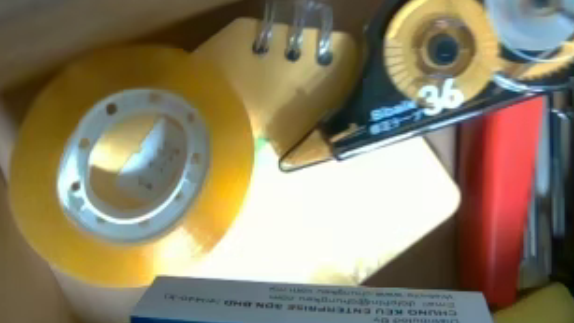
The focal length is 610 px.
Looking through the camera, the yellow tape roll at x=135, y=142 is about 141 mm away.
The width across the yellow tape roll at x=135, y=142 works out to 54 mm.
